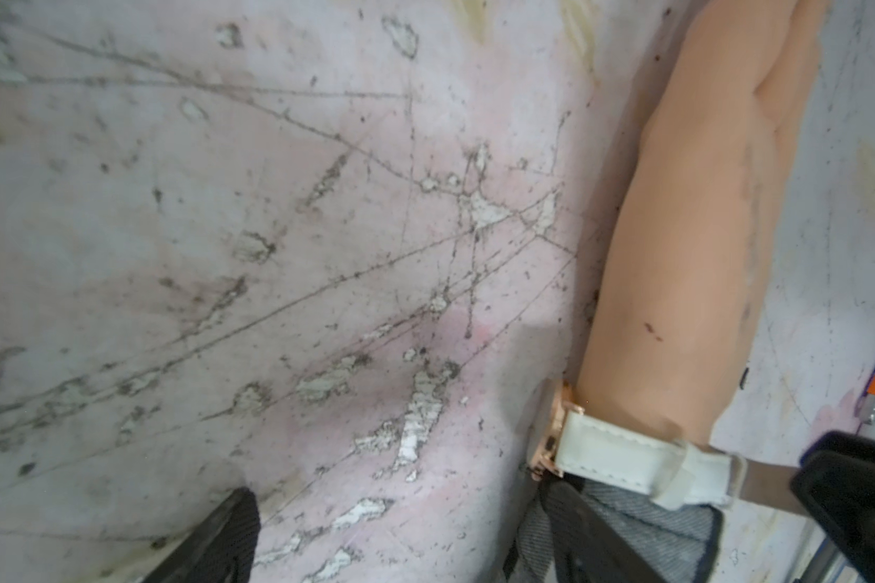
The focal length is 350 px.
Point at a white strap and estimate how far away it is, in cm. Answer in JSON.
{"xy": [670, 471], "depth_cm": 11.0}
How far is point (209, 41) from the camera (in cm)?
7.5
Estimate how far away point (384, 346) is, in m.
0.105
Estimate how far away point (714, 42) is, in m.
0.109
